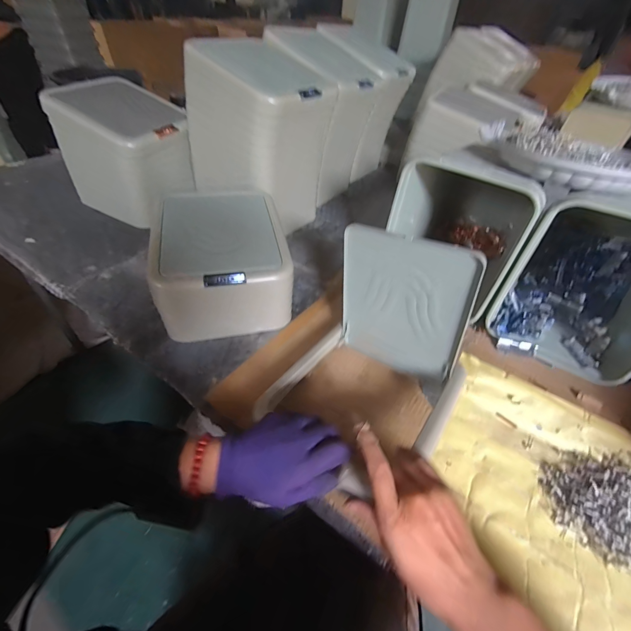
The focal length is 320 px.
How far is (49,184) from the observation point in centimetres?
91.3

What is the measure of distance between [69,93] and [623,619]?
1198mm

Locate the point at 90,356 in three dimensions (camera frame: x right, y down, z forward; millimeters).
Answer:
(-997, 180, 1425)

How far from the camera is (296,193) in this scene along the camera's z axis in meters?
0.750

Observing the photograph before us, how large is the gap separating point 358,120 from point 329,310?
536 millimetres

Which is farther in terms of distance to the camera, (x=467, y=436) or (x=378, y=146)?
(x=378, y=146)

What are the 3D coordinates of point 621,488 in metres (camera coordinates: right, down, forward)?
(0.377, 0.213, 0.397)

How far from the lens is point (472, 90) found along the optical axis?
3.198 ft

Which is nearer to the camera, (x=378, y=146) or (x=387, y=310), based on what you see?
(x=387, y=310)

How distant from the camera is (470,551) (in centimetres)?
26.6

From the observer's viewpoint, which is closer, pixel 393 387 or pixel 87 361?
pixel 393 387

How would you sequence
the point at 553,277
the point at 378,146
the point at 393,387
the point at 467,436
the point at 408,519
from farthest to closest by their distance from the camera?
the point at 378,146, the point at 553,277, the point at 393,387, the point at 467,436, the point at 408,519

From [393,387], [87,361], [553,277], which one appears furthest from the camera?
[87,361]

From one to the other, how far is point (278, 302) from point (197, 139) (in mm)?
464

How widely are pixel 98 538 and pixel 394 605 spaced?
904 millimetres

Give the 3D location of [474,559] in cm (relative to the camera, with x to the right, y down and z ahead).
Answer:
(12.9, 19.8, 26.1)

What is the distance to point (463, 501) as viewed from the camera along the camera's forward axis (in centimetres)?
38.7

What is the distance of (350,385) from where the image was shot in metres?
0.493

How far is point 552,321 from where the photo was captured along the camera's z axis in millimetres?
598

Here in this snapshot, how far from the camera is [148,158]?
68.4 centimetres

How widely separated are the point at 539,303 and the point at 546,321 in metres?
0.050

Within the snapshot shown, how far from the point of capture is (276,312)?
0.546 metres

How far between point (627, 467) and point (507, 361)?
0.632 feet
